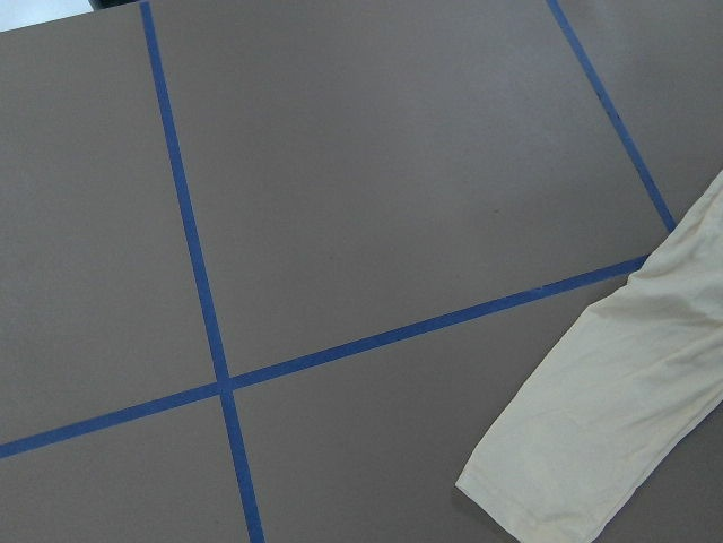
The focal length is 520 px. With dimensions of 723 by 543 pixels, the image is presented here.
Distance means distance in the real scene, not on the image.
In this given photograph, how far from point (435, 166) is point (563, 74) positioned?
0.165m

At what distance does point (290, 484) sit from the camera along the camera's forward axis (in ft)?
1.276

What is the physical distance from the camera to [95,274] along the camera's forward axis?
0.439 meters

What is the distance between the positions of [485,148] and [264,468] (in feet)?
1.089

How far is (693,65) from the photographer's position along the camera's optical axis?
0.515 metres

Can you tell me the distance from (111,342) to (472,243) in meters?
0.309

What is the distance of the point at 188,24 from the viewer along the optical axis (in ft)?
1.716

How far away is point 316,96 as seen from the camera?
49.7cm

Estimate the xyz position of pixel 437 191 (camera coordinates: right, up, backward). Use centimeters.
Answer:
(6.8, 7.3, -46.7)

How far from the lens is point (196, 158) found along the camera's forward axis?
475 millimetres

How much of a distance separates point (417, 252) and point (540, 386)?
0.146m

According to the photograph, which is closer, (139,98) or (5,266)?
(5,266)

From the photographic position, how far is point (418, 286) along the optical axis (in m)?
0.439

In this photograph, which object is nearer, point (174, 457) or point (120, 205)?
point (174, 457)

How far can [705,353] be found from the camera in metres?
0.420

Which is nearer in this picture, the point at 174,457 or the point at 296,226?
the point at 174,457

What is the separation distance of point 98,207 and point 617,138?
1.553 ft

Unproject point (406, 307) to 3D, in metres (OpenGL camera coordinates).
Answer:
(0.037, -0.028, -0.433)

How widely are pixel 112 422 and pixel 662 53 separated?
60.4 cm

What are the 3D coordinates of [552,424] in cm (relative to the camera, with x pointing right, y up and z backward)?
(14.6, -11.5, -40.1)

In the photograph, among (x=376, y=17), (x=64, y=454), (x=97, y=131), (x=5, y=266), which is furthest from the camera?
(x=376, y=17)

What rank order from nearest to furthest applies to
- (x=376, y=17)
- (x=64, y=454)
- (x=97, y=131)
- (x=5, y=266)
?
(x=64, y=454)
(x=5, y=266)
(x=97, y=131)
(x=376, y=17)

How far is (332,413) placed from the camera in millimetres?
406
